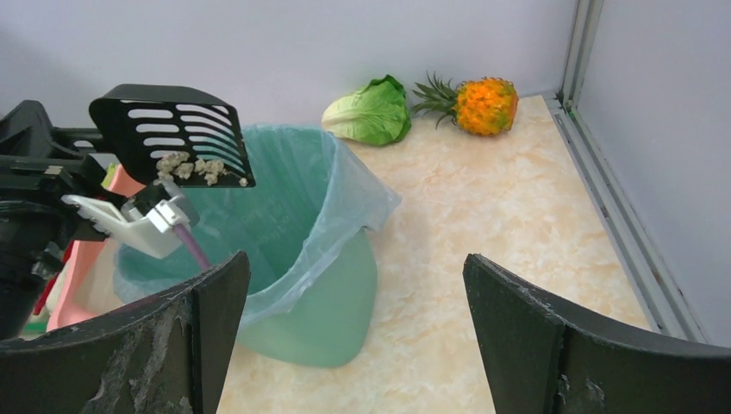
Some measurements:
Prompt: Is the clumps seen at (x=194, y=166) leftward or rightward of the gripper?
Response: That's left.

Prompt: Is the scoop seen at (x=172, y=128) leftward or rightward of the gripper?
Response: That's left.

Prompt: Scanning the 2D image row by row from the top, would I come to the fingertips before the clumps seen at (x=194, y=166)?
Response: No.

